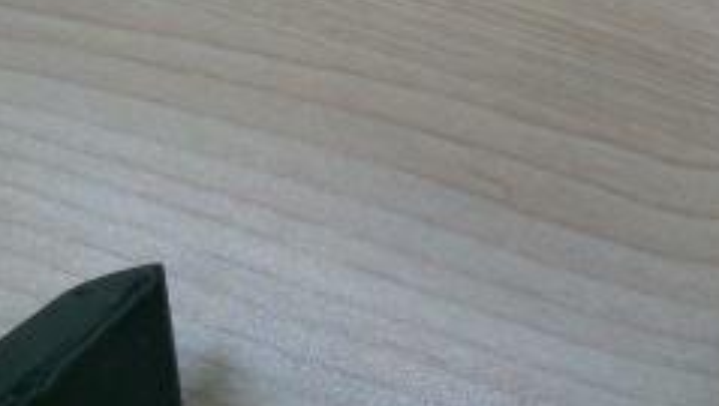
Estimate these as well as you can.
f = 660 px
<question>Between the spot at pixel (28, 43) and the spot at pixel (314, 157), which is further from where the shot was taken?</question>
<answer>spot at pixel (28, 43)</answer>
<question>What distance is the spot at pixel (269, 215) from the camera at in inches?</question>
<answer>4.4</answer>
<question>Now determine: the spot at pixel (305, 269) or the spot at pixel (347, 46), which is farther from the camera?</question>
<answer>spot at pixel (347, 46)</answer>
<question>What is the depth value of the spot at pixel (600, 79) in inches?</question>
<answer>4.7</answer>
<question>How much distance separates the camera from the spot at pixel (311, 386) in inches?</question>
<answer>3.8</answer>
